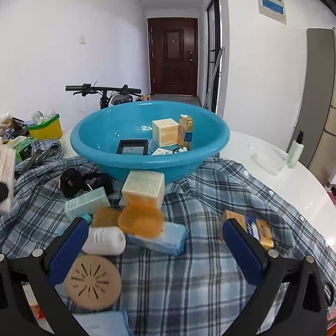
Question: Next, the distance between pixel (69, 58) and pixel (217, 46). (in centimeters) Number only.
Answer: 198.8

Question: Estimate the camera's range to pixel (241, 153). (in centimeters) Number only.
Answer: 42.1

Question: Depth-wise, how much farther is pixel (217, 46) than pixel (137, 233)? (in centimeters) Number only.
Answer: 154.3

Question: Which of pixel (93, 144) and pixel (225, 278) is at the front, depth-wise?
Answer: pixel (225, 278)

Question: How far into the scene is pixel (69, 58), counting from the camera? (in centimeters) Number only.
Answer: 81.4

